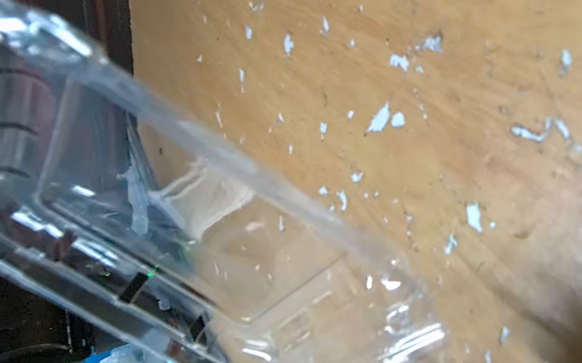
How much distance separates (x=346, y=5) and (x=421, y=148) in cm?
5.4

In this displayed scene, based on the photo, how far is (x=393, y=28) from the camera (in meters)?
0.128

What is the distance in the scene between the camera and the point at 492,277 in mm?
105

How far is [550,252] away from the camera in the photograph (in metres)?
0.088

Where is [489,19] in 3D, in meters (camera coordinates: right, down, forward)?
(0.041, -0.032, 0.093)

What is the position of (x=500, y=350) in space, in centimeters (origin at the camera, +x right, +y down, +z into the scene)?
(4.8, 3.6, 10.6)

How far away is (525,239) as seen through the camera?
0.094 m

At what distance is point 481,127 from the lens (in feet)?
0.331

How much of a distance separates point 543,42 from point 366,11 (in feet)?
0.223

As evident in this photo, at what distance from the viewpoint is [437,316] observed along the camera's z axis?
128 mm

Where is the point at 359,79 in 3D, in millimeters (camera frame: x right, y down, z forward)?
(22, -30, 149)

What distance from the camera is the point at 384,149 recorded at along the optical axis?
14.2cm

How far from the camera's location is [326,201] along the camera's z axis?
185mm

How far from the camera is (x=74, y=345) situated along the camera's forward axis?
463mm
